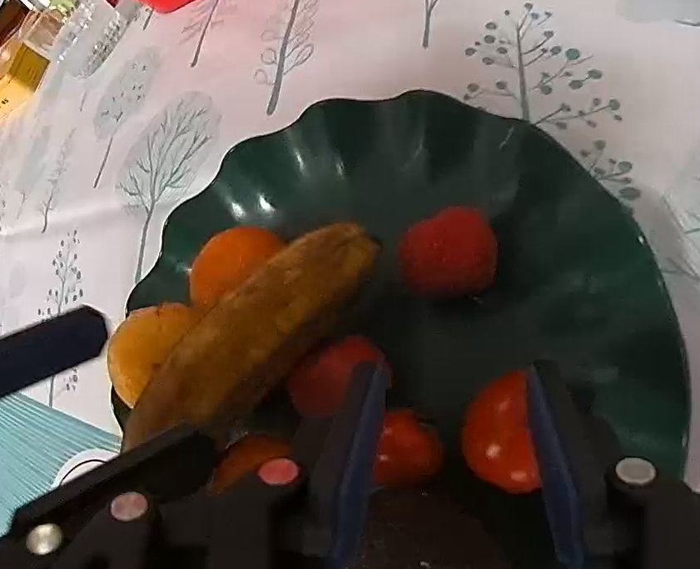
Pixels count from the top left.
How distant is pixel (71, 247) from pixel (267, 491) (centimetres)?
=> Around 33.3 centimetres, point to point.
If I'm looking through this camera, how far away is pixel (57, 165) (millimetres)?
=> 399 millimetres from the camera.
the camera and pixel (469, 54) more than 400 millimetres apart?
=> No.
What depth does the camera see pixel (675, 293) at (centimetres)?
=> The depth is 14.5 centimetres.
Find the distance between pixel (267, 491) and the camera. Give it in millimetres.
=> Its depth is about 79 millimetres.
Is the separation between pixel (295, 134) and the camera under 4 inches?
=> No.
